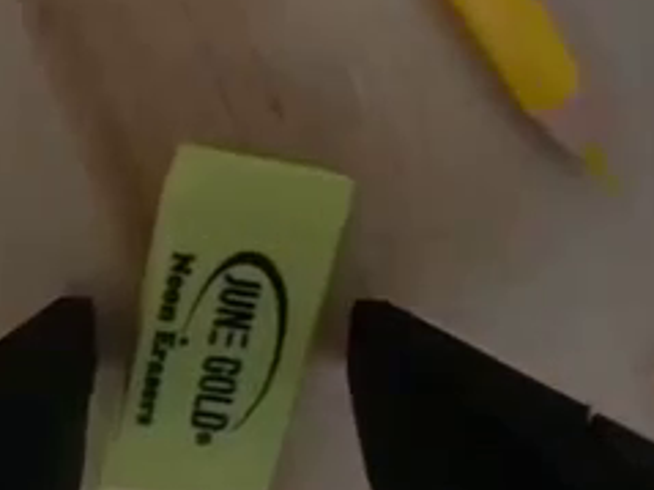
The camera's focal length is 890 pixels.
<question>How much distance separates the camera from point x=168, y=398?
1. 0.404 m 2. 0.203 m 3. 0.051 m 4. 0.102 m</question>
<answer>4.</answer>
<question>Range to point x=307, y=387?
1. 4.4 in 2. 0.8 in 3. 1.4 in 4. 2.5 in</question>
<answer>1.</answer>
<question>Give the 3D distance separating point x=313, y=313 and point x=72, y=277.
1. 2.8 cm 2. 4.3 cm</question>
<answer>1.</answer>
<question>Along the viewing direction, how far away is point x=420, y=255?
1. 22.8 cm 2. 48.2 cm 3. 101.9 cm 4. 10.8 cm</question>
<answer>4.</answer>
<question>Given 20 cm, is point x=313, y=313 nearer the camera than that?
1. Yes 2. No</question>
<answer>1.</answer>
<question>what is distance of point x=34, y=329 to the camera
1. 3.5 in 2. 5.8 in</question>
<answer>1.</answer>
